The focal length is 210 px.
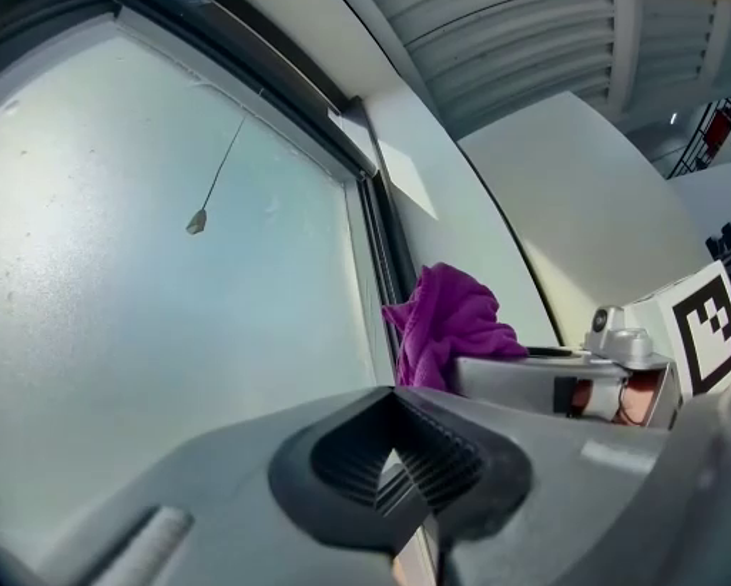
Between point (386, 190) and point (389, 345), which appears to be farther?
point (386, 190)

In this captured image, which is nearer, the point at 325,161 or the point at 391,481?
the point at 391,481

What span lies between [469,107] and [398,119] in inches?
43.34

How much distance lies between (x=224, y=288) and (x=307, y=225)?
23.3cm

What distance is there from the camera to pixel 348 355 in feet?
1.371

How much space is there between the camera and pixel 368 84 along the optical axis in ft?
2.774

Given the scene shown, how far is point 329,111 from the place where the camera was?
909 millimetres

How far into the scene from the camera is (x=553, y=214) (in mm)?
343

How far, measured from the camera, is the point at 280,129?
1.466ft

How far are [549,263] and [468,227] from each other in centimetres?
20.1

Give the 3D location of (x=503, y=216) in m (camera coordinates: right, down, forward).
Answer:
(0.315, -0.177, 0.415)

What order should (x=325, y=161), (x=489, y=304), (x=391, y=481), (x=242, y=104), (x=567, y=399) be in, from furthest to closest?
(x=325, y=161) > (x=242, y=104) > (x=391, y=481) > (x=489, y=304) > (x=567, y=399)

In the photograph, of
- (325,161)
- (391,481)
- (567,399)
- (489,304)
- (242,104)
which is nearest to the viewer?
(567,399)

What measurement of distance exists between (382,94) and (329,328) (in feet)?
3.809

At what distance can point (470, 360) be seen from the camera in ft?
0.373

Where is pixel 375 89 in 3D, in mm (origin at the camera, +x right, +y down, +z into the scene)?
(23, -1076, 866)

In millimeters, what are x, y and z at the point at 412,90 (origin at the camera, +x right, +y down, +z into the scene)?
(187, -907, 718)

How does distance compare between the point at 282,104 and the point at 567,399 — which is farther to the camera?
the point at 282,104

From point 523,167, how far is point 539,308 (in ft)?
1.164

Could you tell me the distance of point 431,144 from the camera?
1.913 feet

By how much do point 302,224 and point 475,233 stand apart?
38.7cm

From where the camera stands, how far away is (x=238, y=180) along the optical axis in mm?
326

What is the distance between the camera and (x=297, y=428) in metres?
0.068
